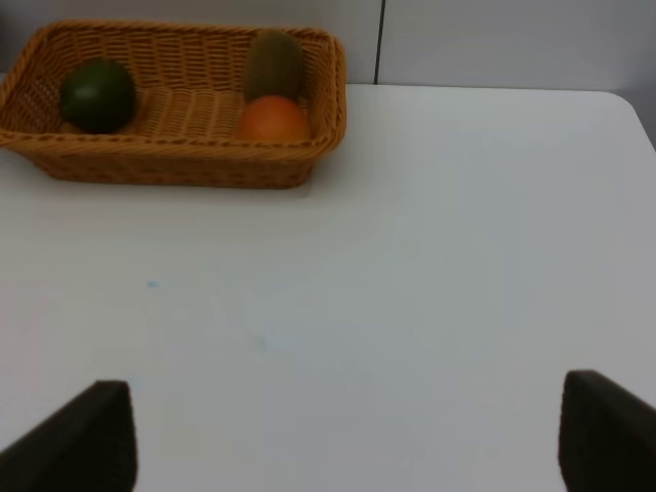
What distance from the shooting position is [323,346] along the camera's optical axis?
451 millimetres

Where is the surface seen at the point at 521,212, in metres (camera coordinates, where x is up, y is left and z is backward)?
(0.031, -0.171, -0.562)

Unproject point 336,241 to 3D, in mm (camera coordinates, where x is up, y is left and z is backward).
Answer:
(5, -6, -526)

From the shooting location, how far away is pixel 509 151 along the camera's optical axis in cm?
62.5

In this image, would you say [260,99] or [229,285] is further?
[260,99]

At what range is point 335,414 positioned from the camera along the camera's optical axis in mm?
414

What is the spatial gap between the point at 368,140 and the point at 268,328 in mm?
250

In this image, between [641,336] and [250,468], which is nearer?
[250,468]

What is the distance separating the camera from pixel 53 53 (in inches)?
24.37

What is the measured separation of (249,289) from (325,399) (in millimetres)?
112

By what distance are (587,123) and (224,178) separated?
388 mm

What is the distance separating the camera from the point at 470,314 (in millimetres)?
479

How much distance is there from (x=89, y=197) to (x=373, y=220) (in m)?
0.25

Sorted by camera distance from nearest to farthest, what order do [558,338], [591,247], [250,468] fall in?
[250,468]
[558,338]
[591,247]

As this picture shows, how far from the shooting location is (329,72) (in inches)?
23.92

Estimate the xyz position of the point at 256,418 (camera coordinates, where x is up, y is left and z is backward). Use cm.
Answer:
(-11.2, 4.8, -40.9)

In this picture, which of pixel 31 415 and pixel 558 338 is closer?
pixel 31 415

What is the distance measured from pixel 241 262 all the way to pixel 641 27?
0.49 metres

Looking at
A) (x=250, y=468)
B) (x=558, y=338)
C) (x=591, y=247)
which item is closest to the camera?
(x=250, y=468)

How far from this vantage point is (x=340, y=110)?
1.805ft

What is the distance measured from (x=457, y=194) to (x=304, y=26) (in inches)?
9.78

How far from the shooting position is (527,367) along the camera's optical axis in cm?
44.7

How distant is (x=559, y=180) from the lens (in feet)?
1.95
